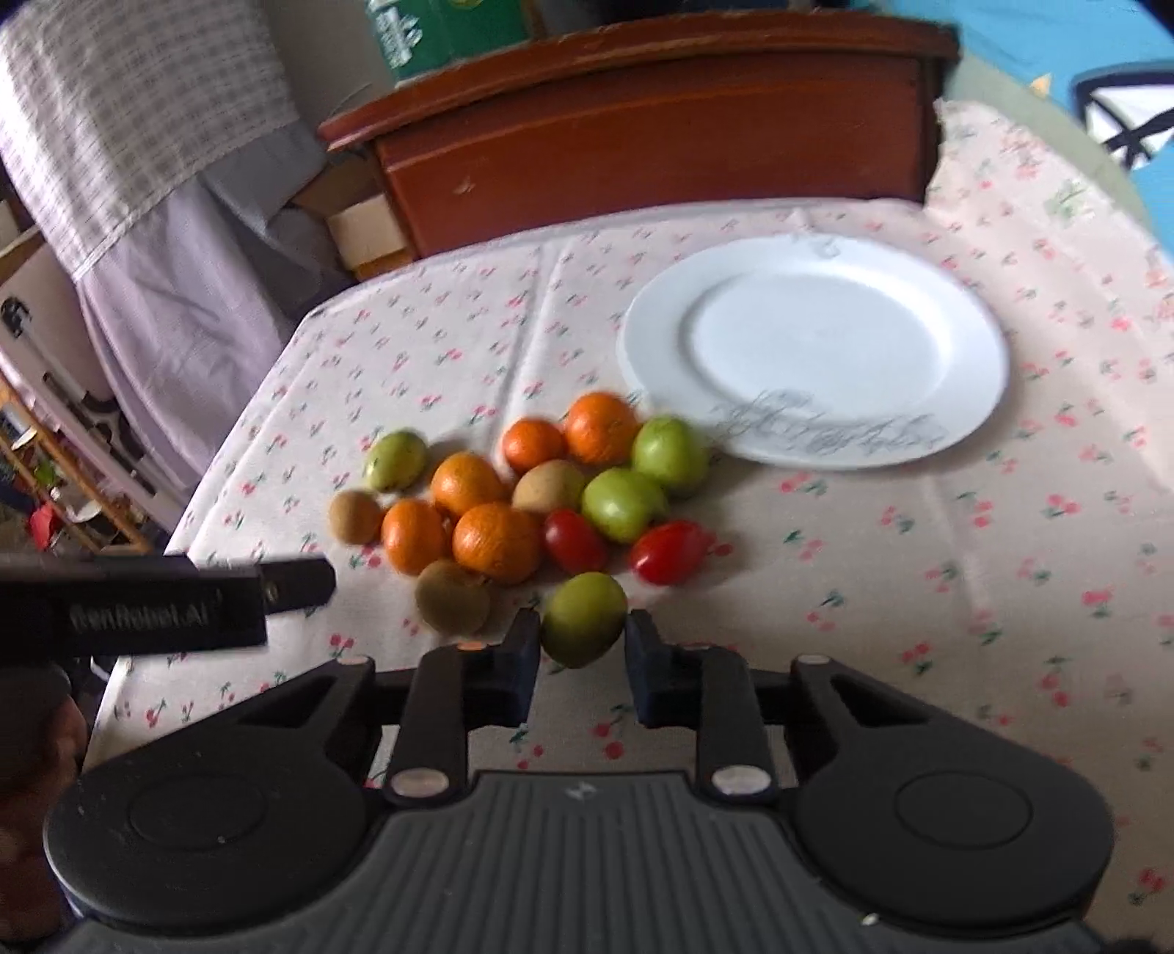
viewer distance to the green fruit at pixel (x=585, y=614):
13.9cm
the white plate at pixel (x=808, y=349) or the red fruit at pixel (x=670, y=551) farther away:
the white plate
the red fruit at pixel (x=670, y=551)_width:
2.7cm
